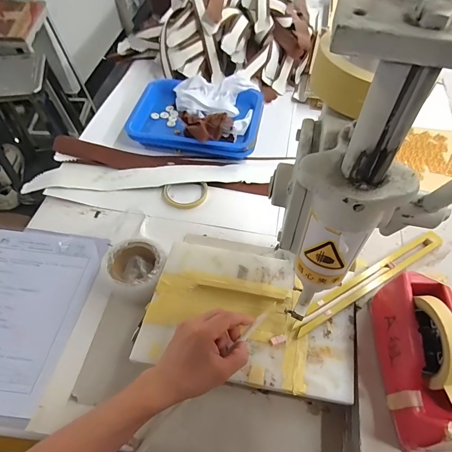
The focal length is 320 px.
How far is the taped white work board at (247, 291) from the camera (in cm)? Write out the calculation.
Opposite edges: (146, 305), (354, 352)
Real size ≈ 31.2 cm
Size in the image = √((354 − 146)² + (352 − 305)²) = 213 px
Distance from the camera = focal length × real size / size in the image = 320 × 31.2 / 213 = 46.9 cm
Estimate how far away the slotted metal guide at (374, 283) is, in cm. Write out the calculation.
Opposite edges: (291, 330), (438, 235)
Real size ≈ 27.5 cm
Size in the image = √((438 − 291)² + (330 − 235)²) = 175 px
Distance from the camera = focal length × real size / size in the image = 320 × 27.5 / 175 = 50.3 cm
